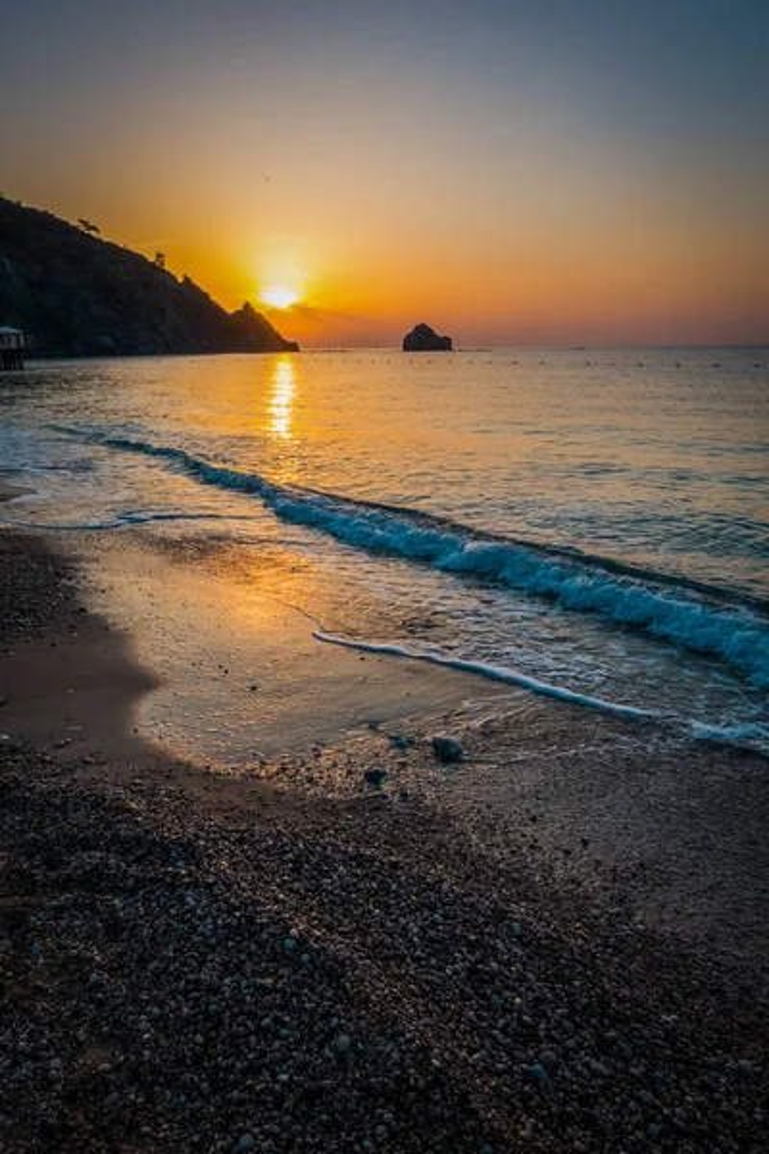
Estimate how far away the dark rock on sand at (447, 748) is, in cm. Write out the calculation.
Edges: (431, 749), (463, 750)
True size ≈ 31.5 cm
Size in pixels = √((463 − 431)² + (750 − 749)²) = 32 px
Focal length ≈ 680 px
Distance = focal length × true size / size in pixels = 680 × 31.5 / 32 = 669.4 cm
